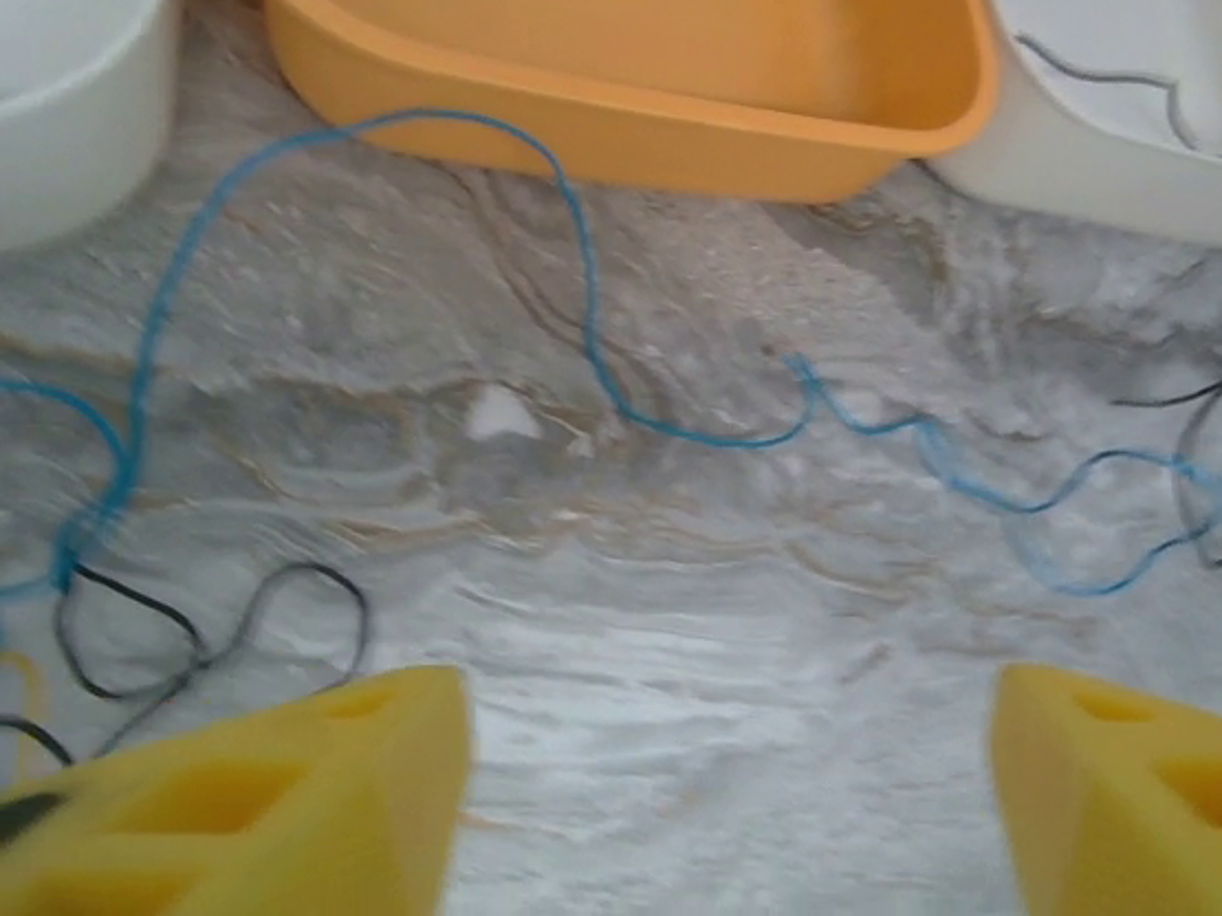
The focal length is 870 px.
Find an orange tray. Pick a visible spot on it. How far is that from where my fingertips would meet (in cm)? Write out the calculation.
Where the fingertips would meet: at (727, 713), depth: about 9.3 cm
Orange tray: at (617, 100), depth: about 23.3 cm
Forward = object depth - fingertip depth = 23.3 - 9.3 = 14.0 cm
Right of the fingertips: about -2.8 cm
Down from the fingertips: about -11.3 cm
Total distance = sqrt(forward^2 + right^2 + down^2) = sqrt(14.0^2 + (-2.8)^2 + (-11.3)^2) = 18.2 cm
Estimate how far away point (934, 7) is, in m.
0.327
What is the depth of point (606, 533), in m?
0.269
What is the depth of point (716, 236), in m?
0.322
